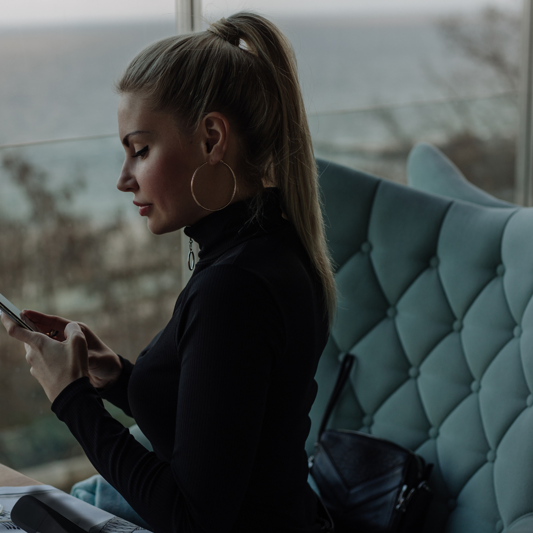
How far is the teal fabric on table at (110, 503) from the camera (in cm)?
201.7
